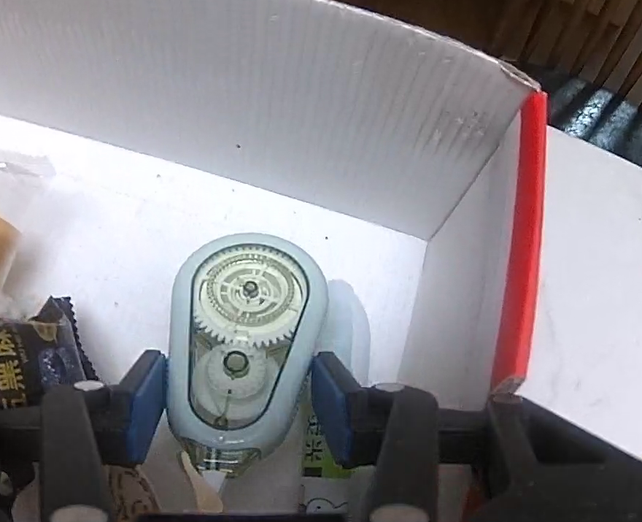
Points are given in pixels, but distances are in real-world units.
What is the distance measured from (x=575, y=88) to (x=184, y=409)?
2.840 feet

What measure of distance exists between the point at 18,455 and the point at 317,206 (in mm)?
185

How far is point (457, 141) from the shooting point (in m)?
0.187

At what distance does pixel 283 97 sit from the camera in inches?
7.55

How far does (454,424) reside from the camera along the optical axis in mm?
92

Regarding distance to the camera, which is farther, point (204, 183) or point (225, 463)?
point (204, 183)

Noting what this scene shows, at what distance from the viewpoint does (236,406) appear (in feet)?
0.443

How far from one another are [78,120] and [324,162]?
11.7 centimetres

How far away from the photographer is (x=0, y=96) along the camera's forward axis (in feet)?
0.731

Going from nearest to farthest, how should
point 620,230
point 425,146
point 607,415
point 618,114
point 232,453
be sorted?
point 232,453 → point 425,146 → point 607,415 → point 620,230 → point 618,114

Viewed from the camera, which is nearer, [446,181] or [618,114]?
[446,181]

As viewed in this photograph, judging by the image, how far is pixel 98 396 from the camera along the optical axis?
0.097 metres

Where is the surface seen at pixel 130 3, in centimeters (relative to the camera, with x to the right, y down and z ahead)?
(-6.4, -9.0, 16.4)

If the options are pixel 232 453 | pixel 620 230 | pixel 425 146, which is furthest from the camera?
pixel 620 230

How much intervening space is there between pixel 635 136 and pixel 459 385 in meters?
0.838

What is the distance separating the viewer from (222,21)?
6.51 inches

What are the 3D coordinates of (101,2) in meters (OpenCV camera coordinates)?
(-0.076, -0.092, 0.165)

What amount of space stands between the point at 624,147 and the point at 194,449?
2.790 feet

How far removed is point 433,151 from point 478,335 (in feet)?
0.265

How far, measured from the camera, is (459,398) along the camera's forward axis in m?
0.139

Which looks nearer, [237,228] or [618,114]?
[237,228]

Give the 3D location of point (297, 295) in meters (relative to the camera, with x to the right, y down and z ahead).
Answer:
(-0.007, 0.010, 0.152)

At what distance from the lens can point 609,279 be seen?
0.863ft
